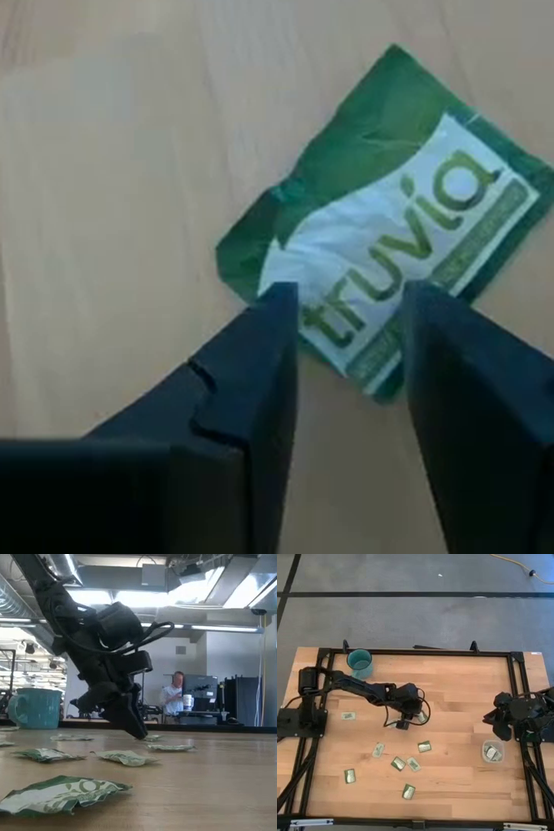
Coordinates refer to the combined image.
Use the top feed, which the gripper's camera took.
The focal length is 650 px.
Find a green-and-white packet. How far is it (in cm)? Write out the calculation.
Position in the image: (396, 242)
Endpoints: (302, 154), (474, 297)
Apparent size = sqrt((474 - 302)^2 + (297 - 154)^2) = 224 px
Real size ≈ 3.6 cm
Distance from the camera = focal length * real size / apparent size = 650 * 3.6 / 224 = 10.4 cm
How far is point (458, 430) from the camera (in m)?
0.079
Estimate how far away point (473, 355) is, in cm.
7.8
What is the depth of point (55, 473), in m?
0.035
